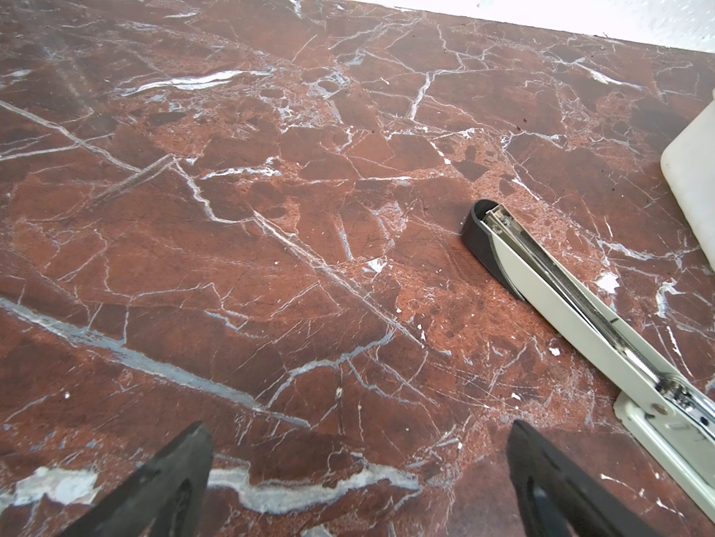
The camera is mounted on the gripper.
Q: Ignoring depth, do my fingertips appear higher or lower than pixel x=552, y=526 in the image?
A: higher
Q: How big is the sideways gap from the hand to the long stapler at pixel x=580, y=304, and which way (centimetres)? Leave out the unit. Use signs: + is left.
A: -13.4
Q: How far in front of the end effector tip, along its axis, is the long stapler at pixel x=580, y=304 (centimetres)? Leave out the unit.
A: 8.7
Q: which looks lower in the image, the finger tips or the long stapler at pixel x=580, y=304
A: the finger tips
